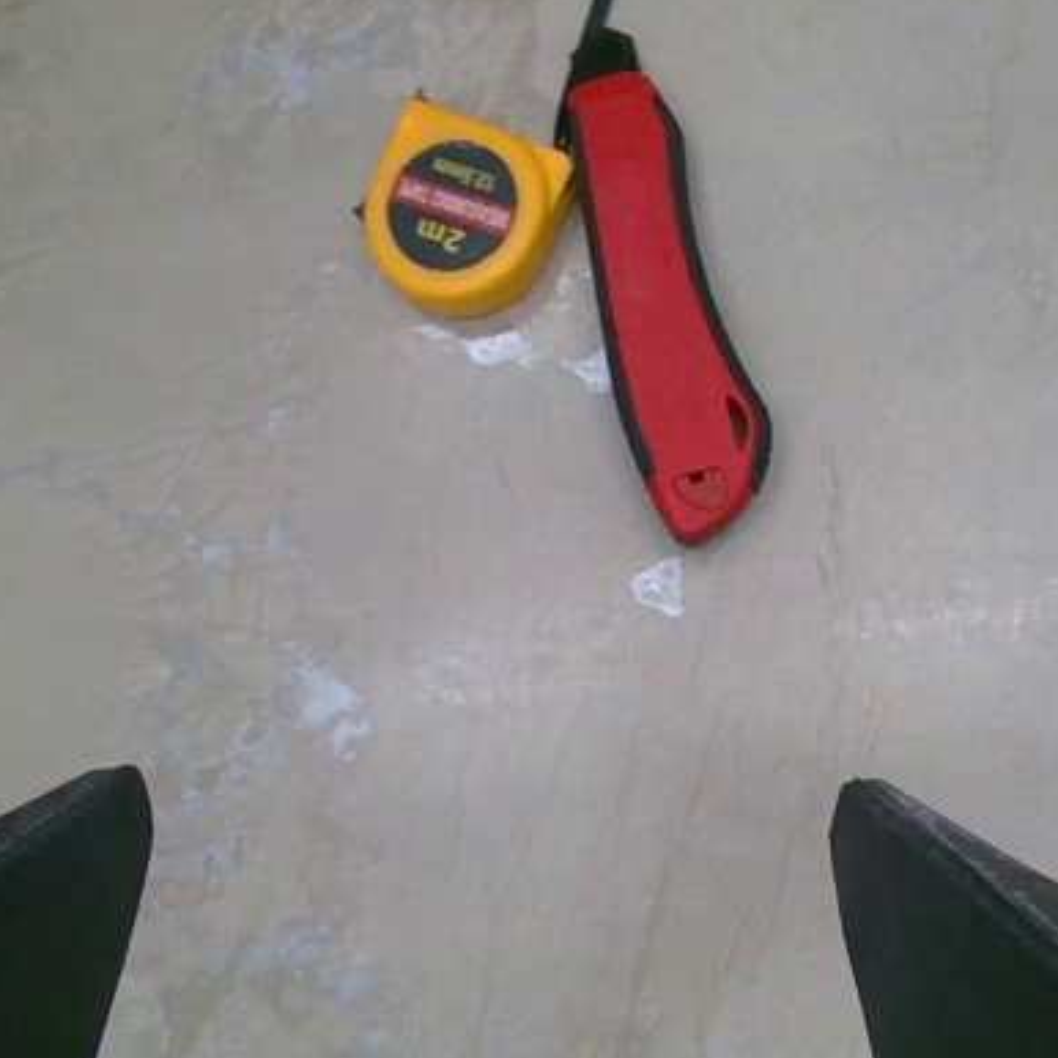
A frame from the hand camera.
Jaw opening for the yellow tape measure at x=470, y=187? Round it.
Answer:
About 2 inches.
